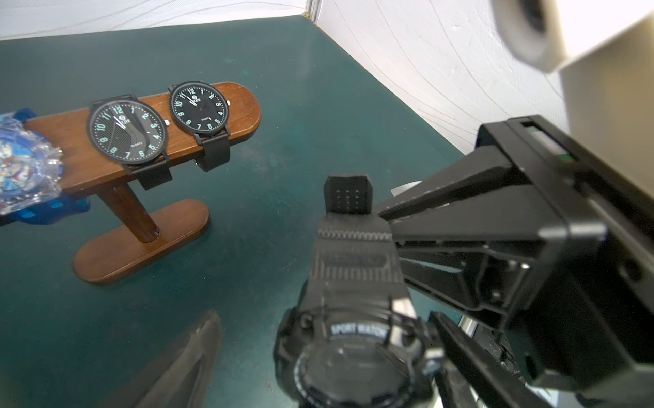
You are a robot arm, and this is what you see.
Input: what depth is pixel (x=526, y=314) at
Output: 0.091 metres.
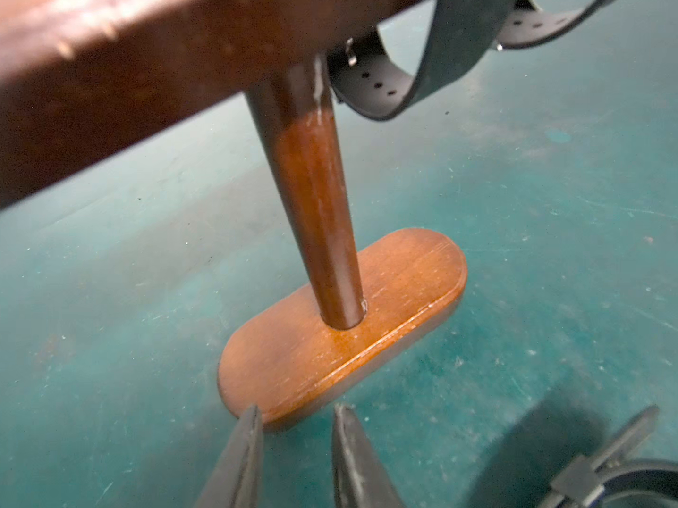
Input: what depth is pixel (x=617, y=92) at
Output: 0.228 metres.
